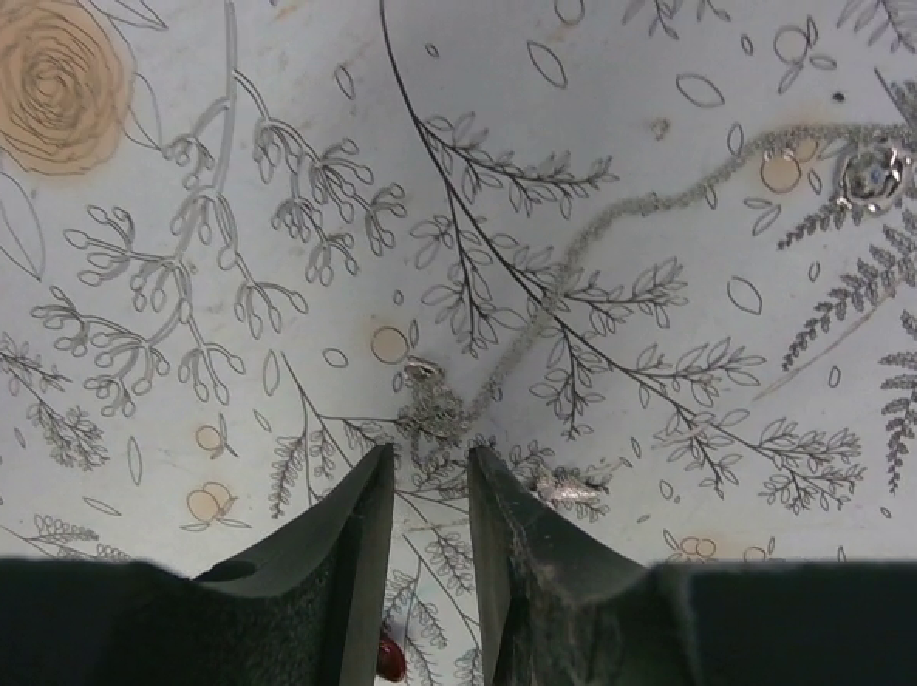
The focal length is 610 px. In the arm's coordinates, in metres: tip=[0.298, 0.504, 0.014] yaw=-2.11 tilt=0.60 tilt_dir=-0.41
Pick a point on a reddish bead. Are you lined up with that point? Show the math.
Reddish bead: pixel (392, 668)
Going straight down, the gripper lands at: (432, 447)
Offset right in the picture: about -0.011 m
Offset up in the picture: about -0.062 m
Picture right, in the arm's axes = (cos(yaw), sin(yaw)) = (cos(-2.11), sin(-2.11)) = (-0.513, -0.858)
Picture up, in the arm's axes = (-sin(yaw), cos(yaw)) = (0.858, -0.513)
Move = offset right * picture right + offset up * picture up = -0.011 * (-0.513, -0.858) + (-0.062) * (0.858, -0.513) = (-0.048, 0.041) m
Goal = tip + move = (0.298, 0.504) + (-0.048, 0.041) = (0.250, 0.545) m
Distance to move = sqrt((-0.048)^2 + 0.041^2) = 0.063 m
Lined up (within 0.02 m)? 0.063 >= 0.02, so no
